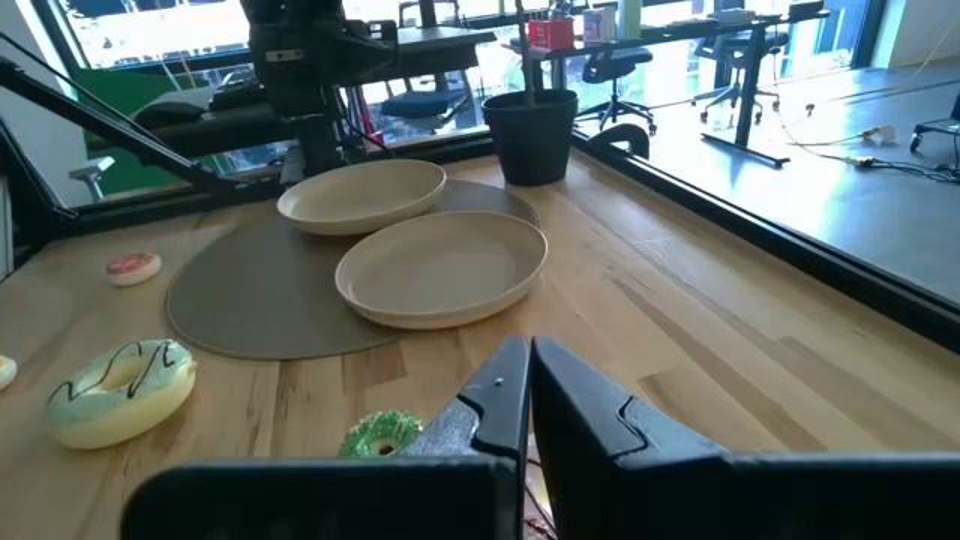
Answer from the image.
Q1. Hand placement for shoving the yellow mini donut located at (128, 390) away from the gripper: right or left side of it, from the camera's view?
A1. right

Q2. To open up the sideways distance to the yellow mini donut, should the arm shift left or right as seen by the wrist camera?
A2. right

